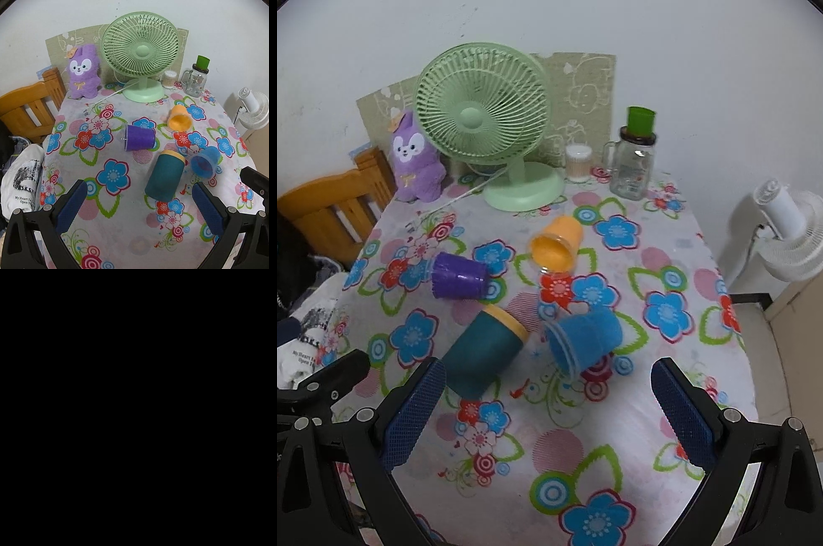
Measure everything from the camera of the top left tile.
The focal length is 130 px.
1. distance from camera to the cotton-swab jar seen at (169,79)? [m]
0.494 meters
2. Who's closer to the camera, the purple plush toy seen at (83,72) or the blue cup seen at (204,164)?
the blue cup
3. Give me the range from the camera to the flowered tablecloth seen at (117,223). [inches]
9.6 inches
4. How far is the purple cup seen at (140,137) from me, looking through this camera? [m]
0.305 meters
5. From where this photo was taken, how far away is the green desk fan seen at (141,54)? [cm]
26.8 centimeters
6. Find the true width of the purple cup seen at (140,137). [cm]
7.9 centimeters
